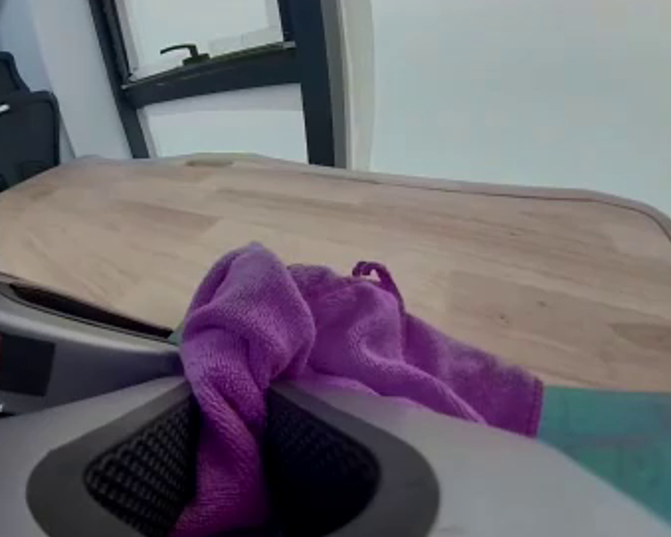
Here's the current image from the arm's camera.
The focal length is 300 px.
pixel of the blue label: Not in this picture.
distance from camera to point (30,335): 5.8 centimetres.
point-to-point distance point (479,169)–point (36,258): 87.4 centimetres.
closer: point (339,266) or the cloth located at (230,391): The cloth located at (230,391).
